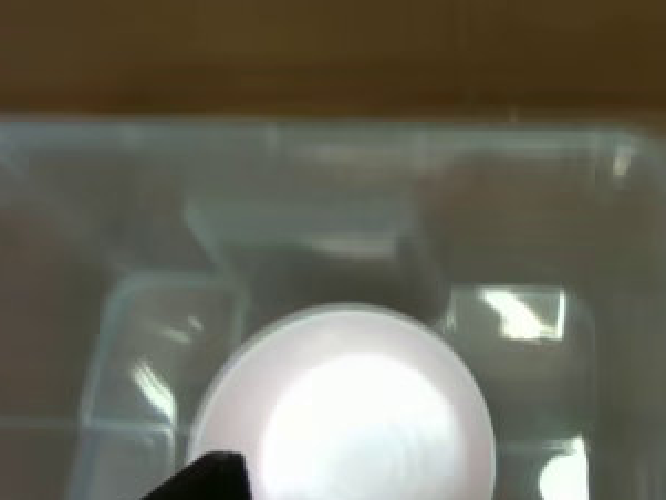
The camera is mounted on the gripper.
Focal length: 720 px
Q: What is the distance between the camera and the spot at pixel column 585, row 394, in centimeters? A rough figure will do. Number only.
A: 32
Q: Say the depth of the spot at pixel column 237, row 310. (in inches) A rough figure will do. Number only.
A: 15
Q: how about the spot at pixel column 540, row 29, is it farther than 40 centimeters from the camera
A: no
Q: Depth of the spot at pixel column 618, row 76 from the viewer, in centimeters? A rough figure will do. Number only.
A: 35
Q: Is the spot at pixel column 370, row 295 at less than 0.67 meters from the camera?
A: yes
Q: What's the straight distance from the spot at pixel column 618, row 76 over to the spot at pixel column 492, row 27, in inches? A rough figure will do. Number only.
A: 3
